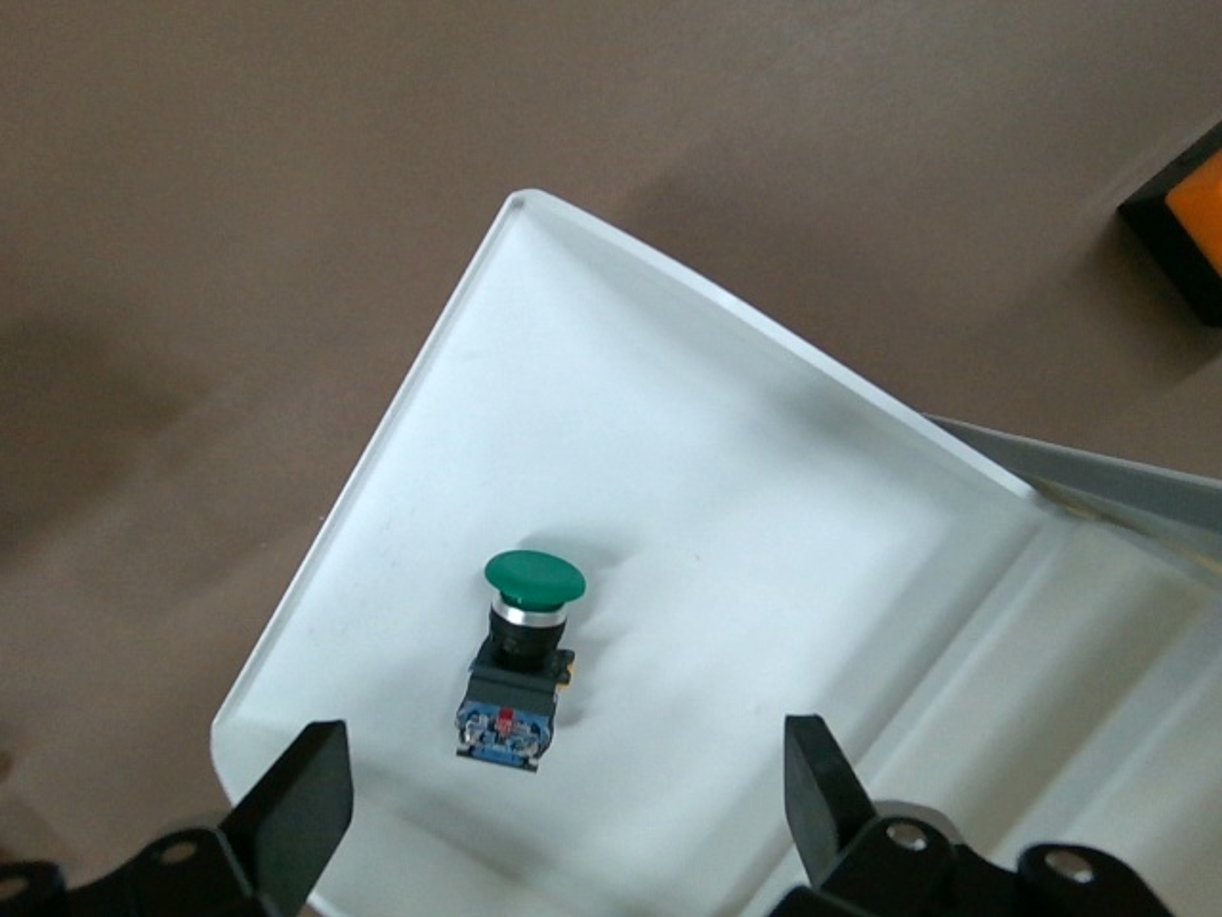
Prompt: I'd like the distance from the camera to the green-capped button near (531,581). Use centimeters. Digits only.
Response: 27.6

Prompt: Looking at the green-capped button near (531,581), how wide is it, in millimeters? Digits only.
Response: 36

